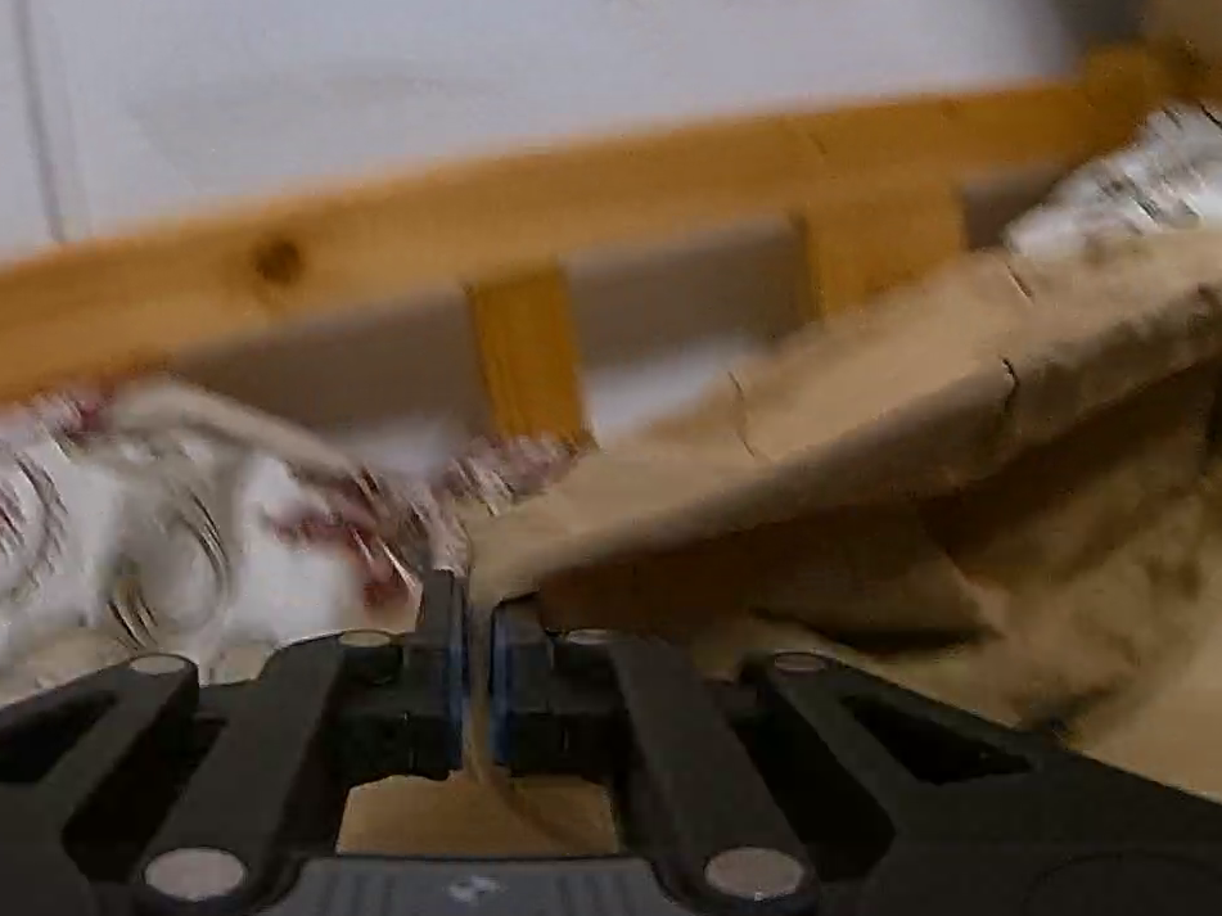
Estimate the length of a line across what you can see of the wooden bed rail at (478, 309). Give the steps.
Real span ≈ 12.5 cm
Edge pixels: (453, 164), (499, 428)
Apparent span = √((499 − 453)² + (428 − 164)²) = 268 px
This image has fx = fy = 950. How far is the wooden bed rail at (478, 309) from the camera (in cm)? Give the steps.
Depth = focal length × real span ÷ apparent span = 950 × 12.5 ÷ 268 = 44.3 cm
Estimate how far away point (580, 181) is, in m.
0.44
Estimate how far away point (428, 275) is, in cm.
42.7
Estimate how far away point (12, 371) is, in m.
0.38
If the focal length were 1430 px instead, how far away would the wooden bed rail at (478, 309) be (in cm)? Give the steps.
Depth = focal length × real span ÷ apparent span = 1430 × 12.5 ÷ 268 = 66.7 cm
